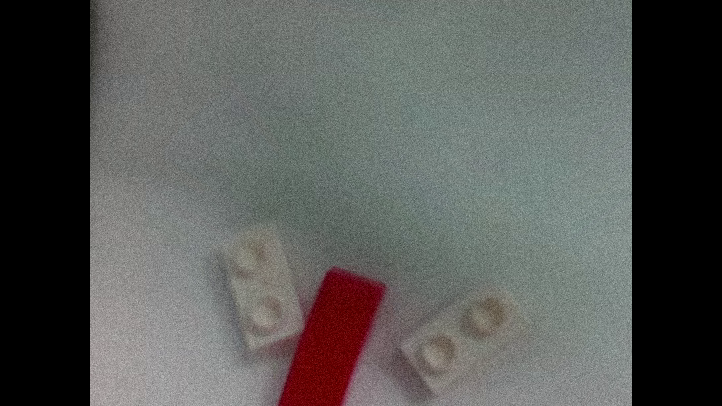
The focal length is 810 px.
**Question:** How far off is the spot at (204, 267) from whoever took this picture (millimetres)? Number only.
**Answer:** 223

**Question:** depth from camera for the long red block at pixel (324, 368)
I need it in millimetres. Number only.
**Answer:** 202

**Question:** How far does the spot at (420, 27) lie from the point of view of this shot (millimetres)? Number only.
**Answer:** 236

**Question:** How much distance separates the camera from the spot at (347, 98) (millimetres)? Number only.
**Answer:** 232

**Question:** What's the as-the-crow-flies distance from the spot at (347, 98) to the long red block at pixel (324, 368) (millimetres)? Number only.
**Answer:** 78

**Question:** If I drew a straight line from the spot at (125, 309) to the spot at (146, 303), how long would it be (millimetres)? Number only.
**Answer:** 6

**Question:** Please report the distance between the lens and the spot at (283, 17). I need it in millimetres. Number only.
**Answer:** 241

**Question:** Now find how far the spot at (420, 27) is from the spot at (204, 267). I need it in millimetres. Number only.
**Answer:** 92

